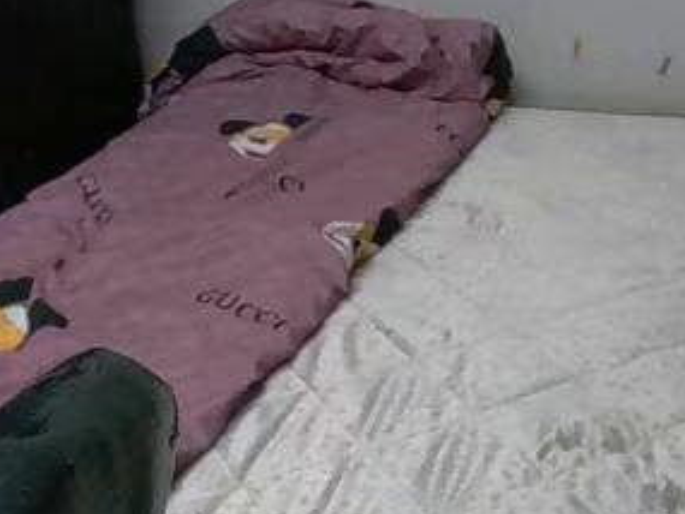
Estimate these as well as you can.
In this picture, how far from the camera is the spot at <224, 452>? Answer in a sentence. The spot at <224, 452> sits 73 centimetres from the camera.
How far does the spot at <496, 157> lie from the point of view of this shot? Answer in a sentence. The spot at <496, 157> has a depth from the camera of 122 centimetres.
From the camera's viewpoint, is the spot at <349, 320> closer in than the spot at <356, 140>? yes
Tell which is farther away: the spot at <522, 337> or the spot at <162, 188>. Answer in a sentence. In terms of distance to the camera, between the spot at <522, 337> and the spot at <162, 188> the larger belongs to the spot at <162, 188>.
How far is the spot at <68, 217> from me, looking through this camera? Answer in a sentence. By my estimate, the spot at <68, 217> is 107 centimetres from the camera.
